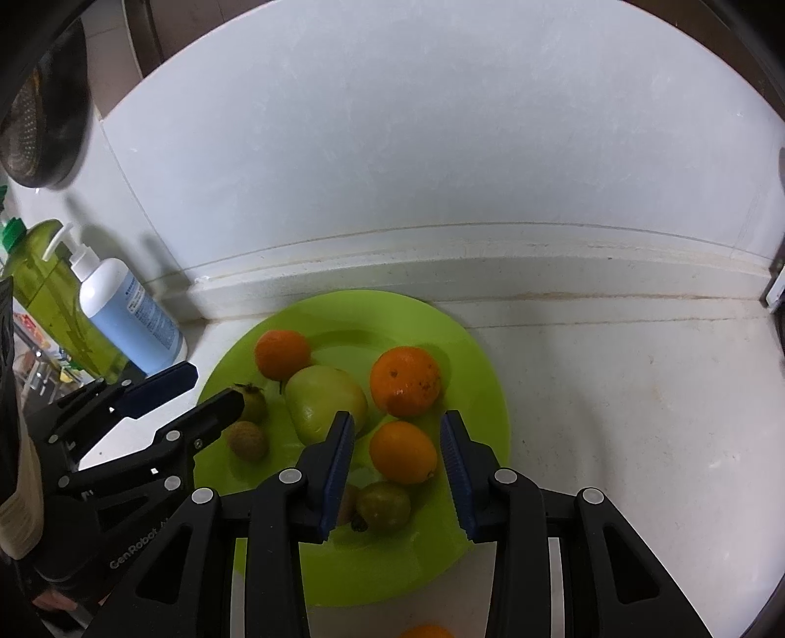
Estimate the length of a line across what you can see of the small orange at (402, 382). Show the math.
Real span ≈ 4.0 cm
Edges: (370, 382), (440, 382)
Span in pixels = 440 − 370 = 70 px
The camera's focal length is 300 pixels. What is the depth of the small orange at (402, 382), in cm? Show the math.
Distance from the camera = focal length × real span / span in pixels = 300 × 4.0 / 70 = 17.1 cm
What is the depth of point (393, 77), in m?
0.12
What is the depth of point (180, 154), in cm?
15.2
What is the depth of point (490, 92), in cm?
12.6
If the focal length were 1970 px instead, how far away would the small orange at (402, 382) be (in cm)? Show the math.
Distance from the camera = focal length × real span / span in pixels = 1970 × 4.0 / 70 = 112.6 cm
